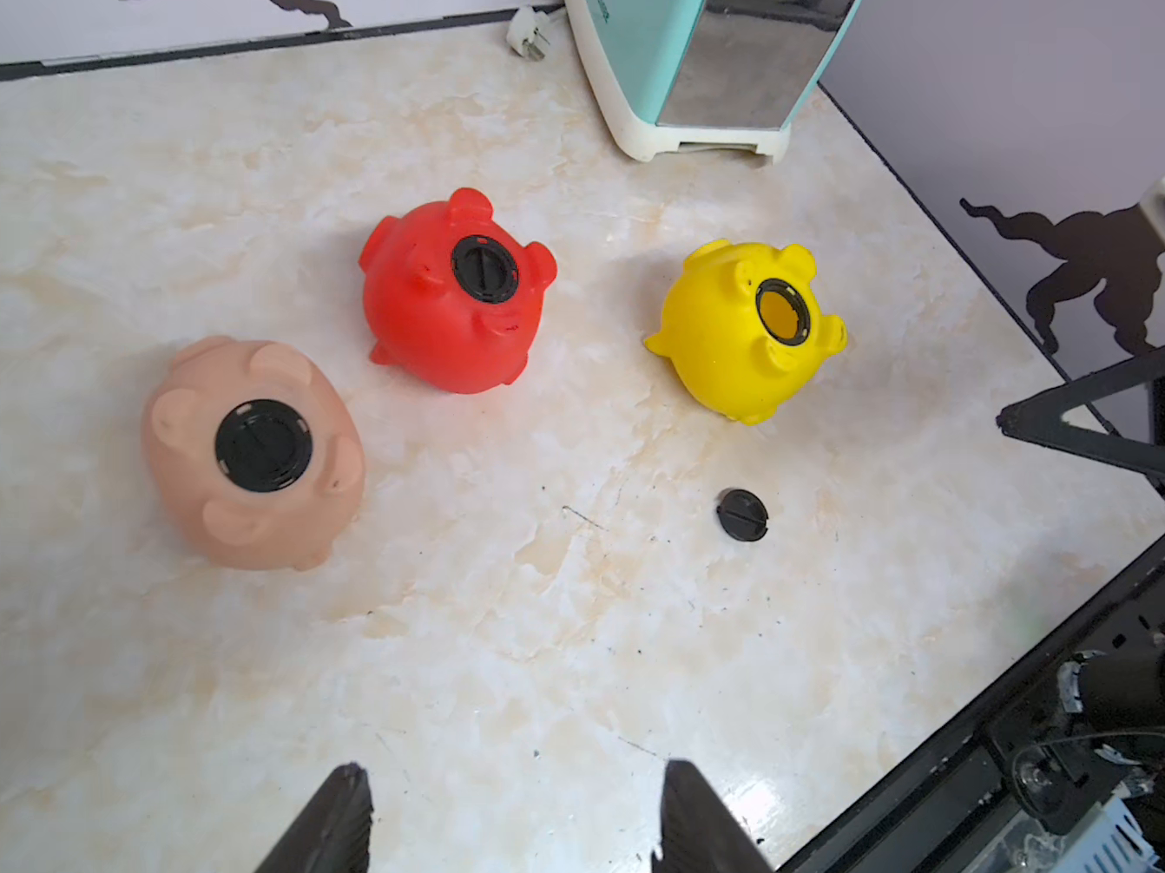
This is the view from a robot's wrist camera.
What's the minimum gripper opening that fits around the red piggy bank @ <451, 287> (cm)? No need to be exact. 12 cm
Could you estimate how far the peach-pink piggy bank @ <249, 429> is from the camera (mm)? 281 mm
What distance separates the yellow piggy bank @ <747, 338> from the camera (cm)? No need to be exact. 38 cm
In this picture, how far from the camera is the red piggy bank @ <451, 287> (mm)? 334 mm
